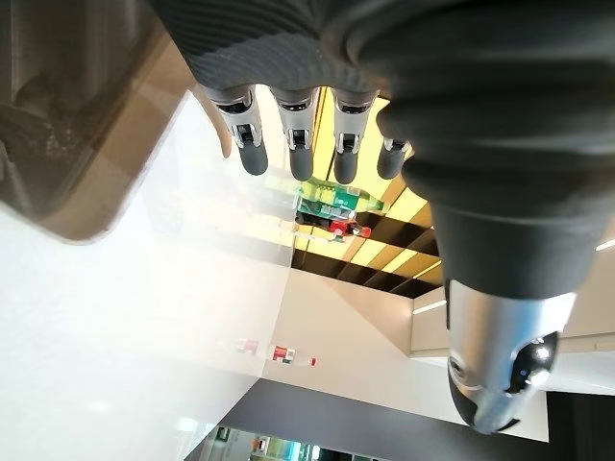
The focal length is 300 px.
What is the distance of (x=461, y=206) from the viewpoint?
0.208 feet

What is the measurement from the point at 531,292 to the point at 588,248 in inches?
0.54

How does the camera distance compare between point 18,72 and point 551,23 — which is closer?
point 551,23

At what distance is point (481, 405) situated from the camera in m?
0.094

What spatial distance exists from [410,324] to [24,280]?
1.407 m

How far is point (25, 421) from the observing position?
9.0cm

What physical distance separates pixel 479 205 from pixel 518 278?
1.9 cm

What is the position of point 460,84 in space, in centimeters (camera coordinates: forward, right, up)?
(5.3, 2.6, 2.8)

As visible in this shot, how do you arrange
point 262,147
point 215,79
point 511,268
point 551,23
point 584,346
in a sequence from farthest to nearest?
point 584,346 > point 262,147 > point 215,79 > point 511,268 > point 551,23

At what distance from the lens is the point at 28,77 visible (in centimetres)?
8.2

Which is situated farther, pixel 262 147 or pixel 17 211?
pixel 262 147

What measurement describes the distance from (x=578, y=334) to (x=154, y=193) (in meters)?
0.828

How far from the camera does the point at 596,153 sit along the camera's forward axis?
5.2 cm

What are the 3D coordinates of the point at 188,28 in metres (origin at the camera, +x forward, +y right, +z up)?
(0.072, -0.030, 0.051)

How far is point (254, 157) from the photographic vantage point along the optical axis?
0.150 meters

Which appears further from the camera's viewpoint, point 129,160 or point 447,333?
point 447,333

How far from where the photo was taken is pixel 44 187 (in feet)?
0.266

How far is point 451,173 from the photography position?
0.062m

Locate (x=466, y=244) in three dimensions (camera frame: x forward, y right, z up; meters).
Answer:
(0.069, 0.035, 0.000)

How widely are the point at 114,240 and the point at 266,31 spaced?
0.085 metres

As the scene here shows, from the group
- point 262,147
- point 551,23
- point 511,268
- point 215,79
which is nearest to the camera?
point 551,23

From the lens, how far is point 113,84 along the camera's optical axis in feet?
0.300

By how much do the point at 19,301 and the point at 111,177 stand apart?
0.140 feet
